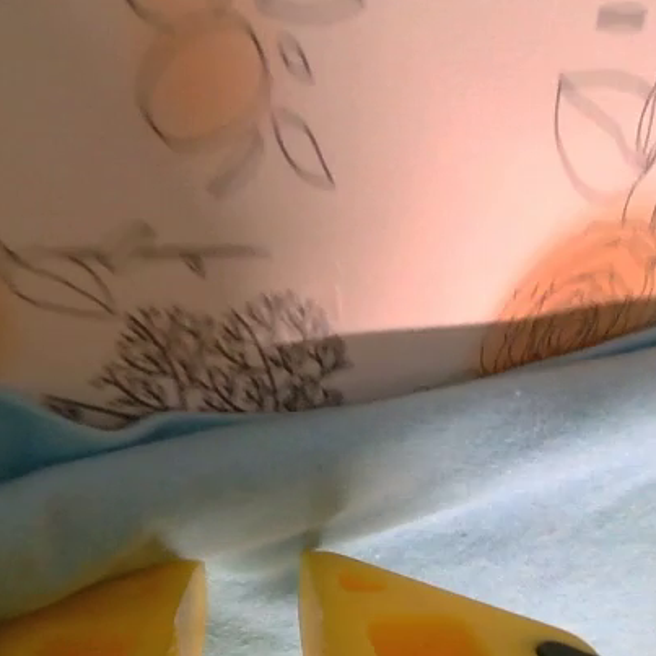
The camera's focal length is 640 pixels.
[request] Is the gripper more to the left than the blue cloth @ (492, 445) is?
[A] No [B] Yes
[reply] [B]
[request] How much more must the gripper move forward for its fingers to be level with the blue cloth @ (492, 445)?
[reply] 0.9 centimetres.
